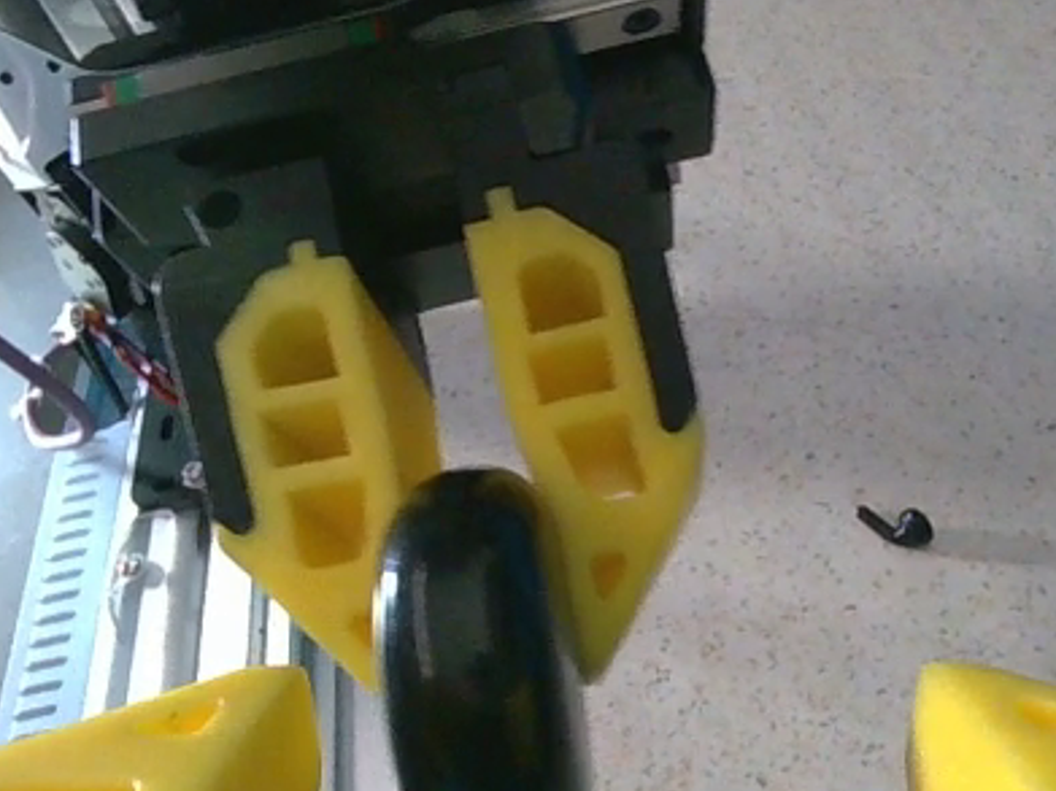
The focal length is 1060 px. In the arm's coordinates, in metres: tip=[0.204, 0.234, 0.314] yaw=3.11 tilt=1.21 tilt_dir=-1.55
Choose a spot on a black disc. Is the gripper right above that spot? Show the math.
Black disc: at (484, 678)
Spot straight below the gripper: below the image
Offset right in the image: about -0.014 m
Offset up in the image: about 0.010 m
Image right, in the arm's axes = (cos(yaw), sin(yaw)) = (cos(3.11), sin(3.11)) = (-1.000, 0.032)
Image up, in the arm's axes = (-sin(yaw), cos(yaw)) = (-0.032, -1.000)
Move = offset right * image right + offset up * image up = -0.014 * (-1.000, 0.032) + 0.010 * (-0.032, -1.000) = (0.014, -0.010) m
Target = tip + move = (0.204, 0.234) + (0.014, -0.010) = (0.218, 0.224) m
Distance to move = sqrt(0.014^2 + (-0.010)^2) = 0.017 m
Lined up (within 0.02 m)? 0.017 < 0.02, so yes
